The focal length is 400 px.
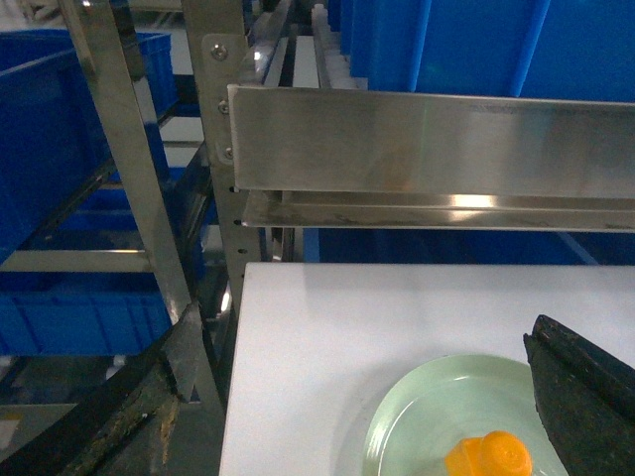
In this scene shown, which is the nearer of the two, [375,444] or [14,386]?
[375,444]

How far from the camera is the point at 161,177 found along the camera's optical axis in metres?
0.412

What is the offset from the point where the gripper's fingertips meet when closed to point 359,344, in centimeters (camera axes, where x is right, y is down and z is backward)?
(1.7, 5.5, -21.7)

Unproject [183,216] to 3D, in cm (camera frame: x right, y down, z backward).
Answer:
(-17.5, -3.7, -48.8)

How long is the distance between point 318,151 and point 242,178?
0.055m

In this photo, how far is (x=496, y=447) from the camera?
20.9 centimetres

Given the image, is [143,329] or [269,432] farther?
[143,329]

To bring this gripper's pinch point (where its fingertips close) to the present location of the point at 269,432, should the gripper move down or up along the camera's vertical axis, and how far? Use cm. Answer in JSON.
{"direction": "down", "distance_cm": 10.3}

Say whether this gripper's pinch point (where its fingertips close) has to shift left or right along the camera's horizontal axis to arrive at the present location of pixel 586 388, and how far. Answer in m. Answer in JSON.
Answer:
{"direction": "right", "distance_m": 0.045}

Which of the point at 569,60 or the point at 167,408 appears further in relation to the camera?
the point at 569,60

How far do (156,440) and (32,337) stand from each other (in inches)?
34.87

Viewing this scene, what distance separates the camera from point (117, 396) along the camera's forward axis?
7.2cm

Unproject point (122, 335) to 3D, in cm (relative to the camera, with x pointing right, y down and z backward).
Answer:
(-40.2, 17.6, -78.2)

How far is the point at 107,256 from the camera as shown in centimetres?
47.1

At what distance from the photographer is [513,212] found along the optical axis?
1.057ft

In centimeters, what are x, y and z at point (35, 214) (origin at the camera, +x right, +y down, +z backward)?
(-35.1, -3.9, -47.7)

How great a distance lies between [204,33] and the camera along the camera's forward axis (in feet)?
1.085

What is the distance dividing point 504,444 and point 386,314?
14.5 cm

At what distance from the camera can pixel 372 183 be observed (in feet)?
0.903

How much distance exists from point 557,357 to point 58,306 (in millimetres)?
845

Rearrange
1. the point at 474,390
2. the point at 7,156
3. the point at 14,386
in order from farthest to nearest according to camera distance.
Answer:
1. the point at 14,386
2. the point at 7,156
3. the point at 474,390

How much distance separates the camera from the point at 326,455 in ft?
0.846

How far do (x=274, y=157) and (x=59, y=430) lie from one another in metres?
0.215

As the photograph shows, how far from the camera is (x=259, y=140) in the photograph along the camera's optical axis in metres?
0.254

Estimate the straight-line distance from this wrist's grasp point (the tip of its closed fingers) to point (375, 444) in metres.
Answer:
0.190

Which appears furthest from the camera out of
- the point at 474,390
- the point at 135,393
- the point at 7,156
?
the point at 7,156
